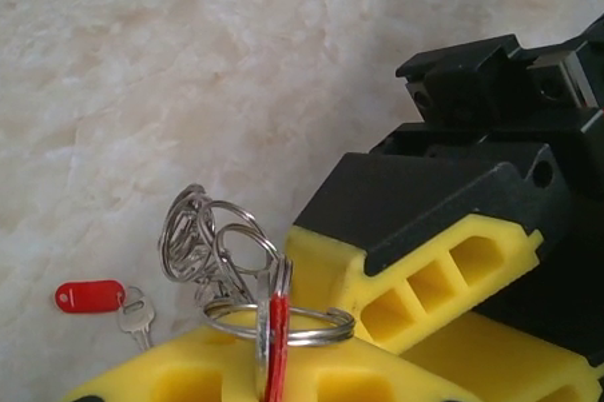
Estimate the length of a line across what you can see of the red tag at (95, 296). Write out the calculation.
Actual size ≈ 4.9 cm
Endpoints: (55, 299), (124, 294)
Apparent size = √((124 - 55)² + (299 - 294)²) = 69 px
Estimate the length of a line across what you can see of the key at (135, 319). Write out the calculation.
Actual size ≈ 3.4 cm
Endpoints: (134, 339), (139, 289)
Apparent size = √((139 - 134)² + (339 - 289)²) = 50 px
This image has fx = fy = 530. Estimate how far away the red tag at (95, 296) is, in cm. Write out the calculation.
Depth = focal length × actual size / apparent size = 530 × 4.9 / 69 = 37.6 cm
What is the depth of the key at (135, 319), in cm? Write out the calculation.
Depth = focal length × actual size / apparent size = 530 × 3.4 / 50 = 36.0 cm
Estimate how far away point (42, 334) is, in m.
0.360
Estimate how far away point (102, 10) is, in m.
0.562
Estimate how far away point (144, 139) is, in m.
0.458
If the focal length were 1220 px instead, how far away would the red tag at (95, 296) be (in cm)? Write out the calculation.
Depth = focal length × actual size / apparent size = 1220 × 4.9 / 69 = 86.6 cm
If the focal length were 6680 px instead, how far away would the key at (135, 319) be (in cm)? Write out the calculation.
Depth = focal length × actual size / apparent size = 6680 × 3.4 / 50 = 454.2 cm
